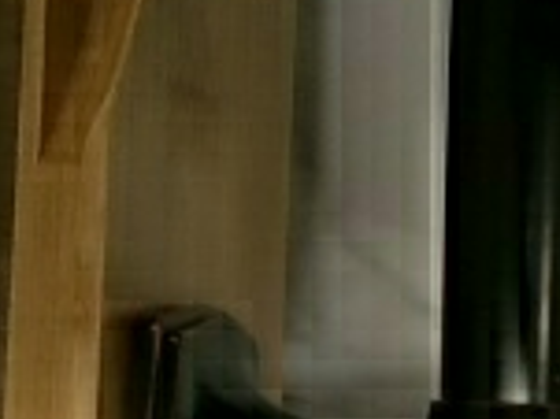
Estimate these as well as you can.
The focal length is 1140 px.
**Question:** please estimate depth for the point at column 428, row 383
Give it in metres. Roughly is fine. Just the number.
**Answer:** 0.26

**Question:** What's the distance to the point at column 357, row 150 from the camera position? Give it in metres. Roughly is fine. Just the number.
**Answer:** 0.27

**Question:** Can you tell how far the point at column 391, row 328 is from the camera? Give it in metres. Roughly is fine. Just the number.
**Answer:** 0.26

**Question:** Please tell me the depth of the point at column 417, row 124 as seen from the camera. Give it in metres. Roughly is fine. Just the number.
**Answer:** 0.27

**Question:** The point at column 309, row 190 closer than 0.4 meters to the lens? Return a boolean.
**Answer:** true

**Question:** What distance separates the point at column 428, row 76 from the camera? Give it in metres. Roughly is fine. Just the number.
**Answer:** 0.27

**Question:** What's the distance from my viewpoint to the point at column 328, row 83? Give it in metres. Roughly is fine. Just the number.
**Answer:** 0.27

